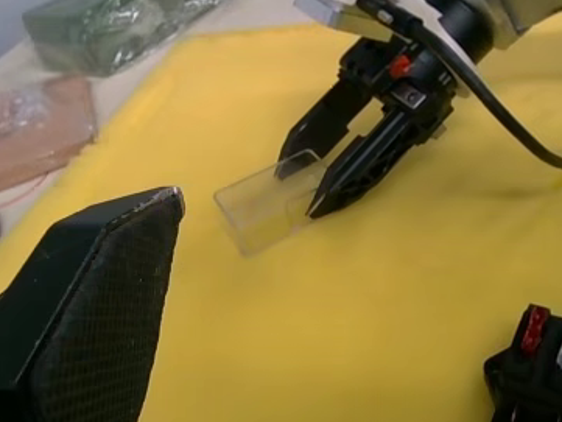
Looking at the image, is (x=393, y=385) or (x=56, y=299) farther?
(x=393, y=385)

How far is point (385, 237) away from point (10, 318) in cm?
26.6

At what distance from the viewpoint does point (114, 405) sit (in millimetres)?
76

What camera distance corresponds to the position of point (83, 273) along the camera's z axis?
2.80 inches

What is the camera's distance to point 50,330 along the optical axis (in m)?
0.065

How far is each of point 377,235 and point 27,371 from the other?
27.2 cm

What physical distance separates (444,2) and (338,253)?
143mm

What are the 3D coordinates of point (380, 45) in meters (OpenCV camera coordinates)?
(0.054, -0.089, 0.323)

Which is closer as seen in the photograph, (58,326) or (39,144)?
(58,326)

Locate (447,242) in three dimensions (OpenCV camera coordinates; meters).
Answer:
(0.083, 0.015, 0.303)

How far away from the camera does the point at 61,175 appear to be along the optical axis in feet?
1.530

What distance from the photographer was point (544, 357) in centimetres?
20.9

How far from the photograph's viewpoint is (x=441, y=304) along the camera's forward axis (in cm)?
27.5

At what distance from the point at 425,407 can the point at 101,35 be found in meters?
0.499

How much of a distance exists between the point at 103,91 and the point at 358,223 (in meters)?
0.363

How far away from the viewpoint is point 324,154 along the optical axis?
1.226 ft

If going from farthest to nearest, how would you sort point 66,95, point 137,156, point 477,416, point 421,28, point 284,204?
point 66,95 → point 137,156 → point 284,204 → point 421,28 → point 477,416

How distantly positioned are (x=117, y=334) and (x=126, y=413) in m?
0.011

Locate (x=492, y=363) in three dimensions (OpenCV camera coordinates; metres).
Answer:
(0.078, 0.056, 0.224)

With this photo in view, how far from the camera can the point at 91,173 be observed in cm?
45.6

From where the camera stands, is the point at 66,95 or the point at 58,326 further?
the point at 66,95

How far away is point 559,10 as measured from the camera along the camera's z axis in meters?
0.300

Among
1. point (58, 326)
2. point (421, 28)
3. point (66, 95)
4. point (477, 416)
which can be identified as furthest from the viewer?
point (66, 95)
